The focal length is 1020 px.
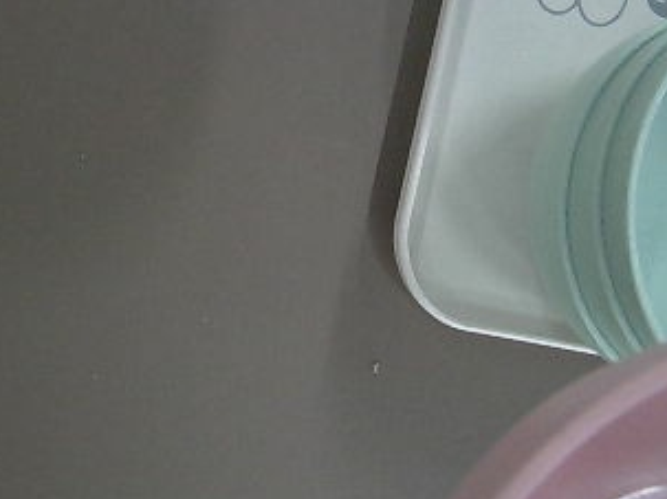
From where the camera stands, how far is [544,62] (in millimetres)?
384

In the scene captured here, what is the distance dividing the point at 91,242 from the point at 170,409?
63mm

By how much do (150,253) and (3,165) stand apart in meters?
0.054

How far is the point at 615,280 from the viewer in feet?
1.009

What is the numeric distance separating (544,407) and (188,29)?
19.6 cm

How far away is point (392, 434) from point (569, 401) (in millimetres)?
201

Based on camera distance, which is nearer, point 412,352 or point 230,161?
point 230,161

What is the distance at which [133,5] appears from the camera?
1.061 ft

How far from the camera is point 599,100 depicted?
321mm

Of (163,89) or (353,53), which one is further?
(353,53)

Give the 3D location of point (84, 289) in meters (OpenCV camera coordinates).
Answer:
(-0.080, 0.013, 0.327)

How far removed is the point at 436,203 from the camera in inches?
14.67

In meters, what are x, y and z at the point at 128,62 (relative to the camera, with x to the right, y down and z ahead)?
(-0.066, -0.060, 0.325)

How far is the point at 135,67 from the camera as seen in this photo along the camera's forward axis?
32.6cm

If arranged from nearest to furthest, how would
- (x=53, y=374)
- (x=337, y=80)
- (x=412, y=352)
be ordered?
(x=53, y=374), (x=337, y=80), (x=412, y=352)

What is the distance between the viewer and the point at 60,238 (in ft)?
1.059

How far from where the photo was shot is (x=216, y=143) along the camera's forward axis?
33.9 cm

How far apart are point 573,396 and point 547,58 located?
0.749ft

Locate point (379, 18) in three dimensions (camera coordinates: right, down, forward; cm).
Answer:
(1.6, -8.1, 35.7)

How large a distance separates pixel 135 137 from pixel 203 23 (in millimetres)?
44

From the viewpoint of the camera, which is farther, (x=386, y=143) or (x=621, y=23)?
(x=621, y=23)

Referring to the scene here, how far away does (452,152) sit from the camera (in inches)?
14.67

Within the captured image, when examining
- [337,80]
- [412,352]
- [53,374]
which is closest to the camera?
[53,374]
